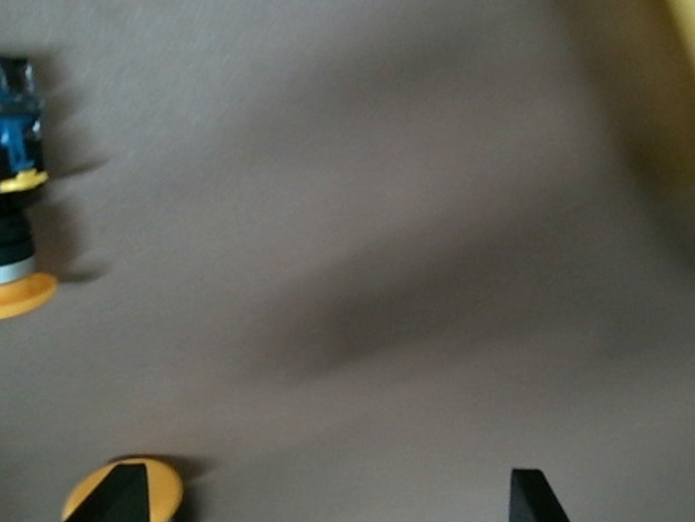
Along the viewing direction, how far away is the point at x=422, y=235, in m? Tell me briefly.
The camera sees the point at x=422, y=235 at a depth of 0.21 m.
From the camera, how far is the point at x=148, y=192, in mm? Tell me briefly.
The depth of the point at x=148, y=192 is 204 mm.
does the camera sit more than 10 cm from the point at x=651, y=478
Yes
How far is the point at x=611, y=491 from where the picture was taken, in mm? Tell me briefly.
The range from the camera to the point at x=611, y=491 is 239 mm.
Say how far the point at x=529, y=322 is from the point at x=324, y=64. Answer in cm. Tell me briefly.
The distance from the point at x=529, y=322 to the point at x=324, y=64 is 11 cm.
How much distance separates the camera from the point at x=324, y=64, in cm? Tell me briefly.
Seen from the camera, the point at x=324, y=64 lies at a depth of 19 cm.
